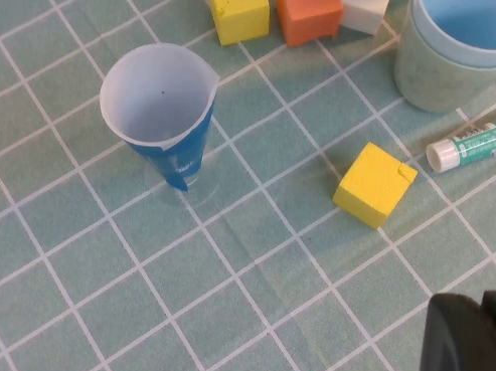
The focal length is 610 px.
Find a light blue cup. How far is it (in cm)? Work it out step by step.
Location: (159, 91)
Edge pixels: (132, 147), (208, 66)
Span in the image = √((208 − 132)² + (147 − 66)²) = 111 px
True span ≈ 5.5 cm
Depth = focal length × true span ÷ span in the image = 610 × 5.5 ÷ 111 = 30.2 cm
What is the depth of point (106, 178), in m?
0.412
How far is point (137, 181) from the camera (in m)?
0.411
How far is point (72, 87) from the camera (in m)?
0.433
